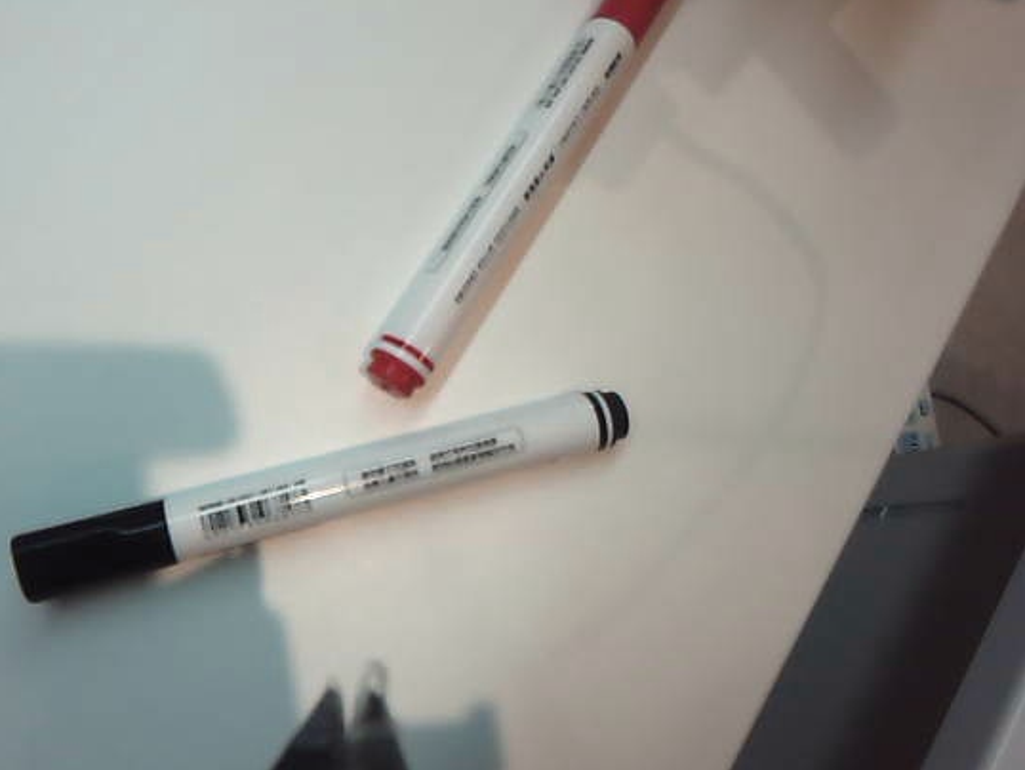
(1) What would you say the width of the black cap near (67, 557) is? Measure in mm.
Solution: 14 millimetres
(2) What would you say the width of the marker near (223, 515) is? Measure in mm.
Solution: 14 millimetres
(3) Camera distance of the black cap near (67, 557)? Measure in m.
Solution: 0.183 metres
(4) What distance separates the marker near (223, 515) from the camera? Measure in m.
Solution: 0.191 metres
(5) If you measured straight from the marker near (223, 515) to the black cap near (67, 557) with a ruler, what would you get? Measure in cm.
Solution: 3.3 centimetres
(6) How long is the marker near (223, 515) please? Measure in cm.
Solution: 14.3 centimetres
